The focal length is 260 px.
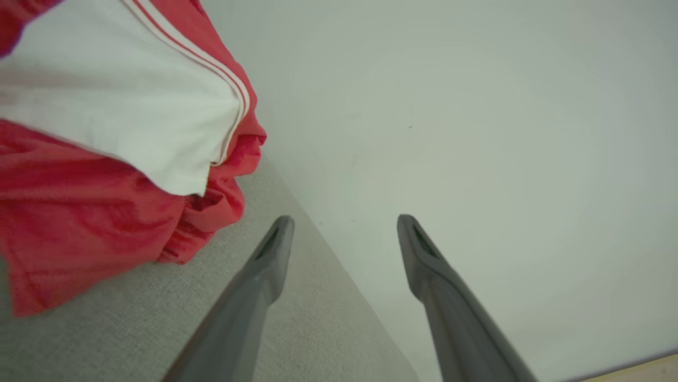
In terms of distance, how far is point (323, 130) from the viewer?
0.591m

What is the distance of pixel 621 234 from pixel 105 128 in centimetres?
108.2

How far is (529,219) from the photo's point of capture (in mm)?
677

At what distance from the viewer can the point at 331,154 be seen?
0.618 meters

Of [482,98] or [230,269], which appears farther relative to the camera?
[482,98]

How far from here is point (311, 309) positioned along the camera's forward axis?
0.923 feet

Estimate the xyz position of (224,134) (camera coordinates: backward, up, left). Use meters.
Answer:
(-0.165, 0.032, 0.071)

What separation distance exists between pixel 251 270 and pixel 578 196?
2.810ft

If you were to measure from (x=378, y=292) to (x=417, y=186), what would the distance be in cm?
39.3

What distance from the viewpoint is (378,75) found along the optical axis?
53.4 centimetres

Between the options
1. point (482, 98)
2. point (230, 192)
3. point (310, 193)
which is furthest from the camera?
point (310, 193)

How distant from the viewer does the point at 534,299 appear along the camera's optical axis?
0.803 meters

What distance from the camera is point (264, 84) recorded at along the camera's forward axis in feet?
1.795

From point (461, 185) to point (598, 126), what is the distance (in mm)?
329

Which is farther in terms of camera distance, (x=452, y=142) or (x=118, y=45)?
(x=452, y=142)

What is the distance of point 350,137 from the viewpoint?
597 mm

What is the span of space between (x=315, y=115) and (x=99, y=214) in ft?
1.602

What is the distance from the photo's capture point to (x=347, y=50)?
513 mm

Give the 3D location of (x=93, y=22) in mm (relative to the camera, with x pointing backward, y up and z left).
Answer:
(-108, 72, 108)

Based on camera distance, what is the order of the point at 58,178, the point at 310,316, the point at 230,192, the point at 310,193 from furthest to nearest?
the point at 310,193, the point at 310,316, the point at 230,192, the point at 58,178

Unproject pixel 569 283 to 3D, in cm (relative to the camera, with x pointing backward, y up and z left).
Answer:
(-77.0, -30.3, -72.1)

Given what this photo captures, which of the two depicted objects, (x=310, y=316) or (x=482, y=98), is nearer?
(x=310, y=316)

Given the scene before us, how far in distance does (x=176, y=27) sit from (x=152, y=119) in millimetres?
64
